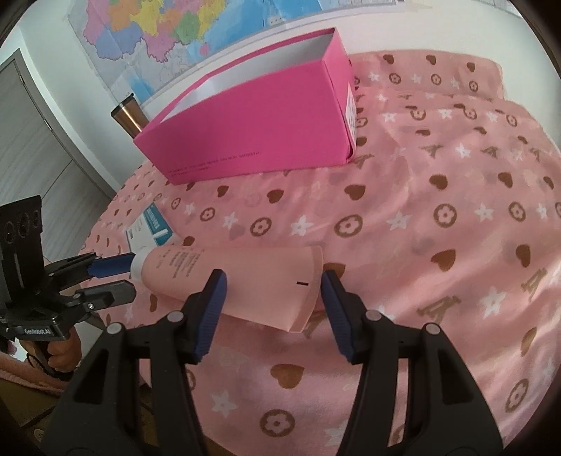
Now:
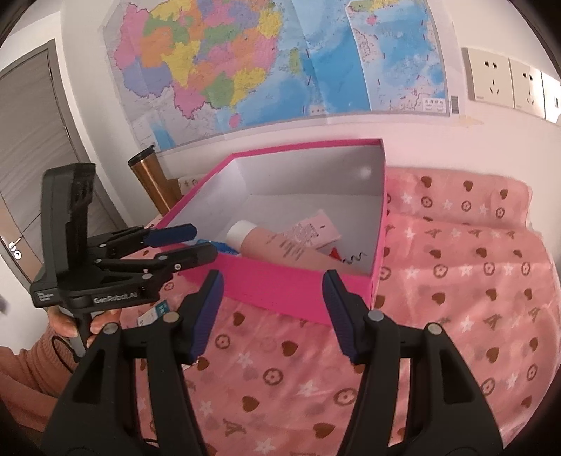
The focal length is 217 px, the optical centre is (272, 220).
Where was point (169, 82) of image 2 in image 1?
[140, 36]
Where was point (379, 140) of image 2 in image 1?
[333, 29]
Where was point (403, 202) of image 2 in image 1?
[371, 81]
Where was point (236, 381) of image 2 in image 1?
[221, 244]
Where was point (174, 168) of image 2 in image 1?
[155, 112]
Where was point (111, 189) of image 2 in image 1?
[99, 165]
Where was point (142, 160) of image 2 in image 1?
[123, 107]
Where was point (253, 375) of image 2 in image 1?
[238, 232]
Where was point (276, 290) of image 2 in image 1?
[247, 128]
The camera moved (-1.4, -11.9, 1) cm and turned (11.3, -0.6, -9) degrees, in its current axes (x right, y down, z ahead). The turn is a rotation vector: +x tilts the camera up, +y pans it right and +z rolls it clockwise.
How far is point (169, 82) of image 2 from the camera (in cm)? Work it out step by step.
Match in image 1: (140, 36)
Lens distortion: too large to triangulate
Depth ≈ 42.3 cm
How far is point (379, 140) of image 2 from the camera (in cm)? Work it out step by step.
Match in image 1: (333, 29)
Lens distortion: too large to triangulate
Depth ≈ 27.3 cm
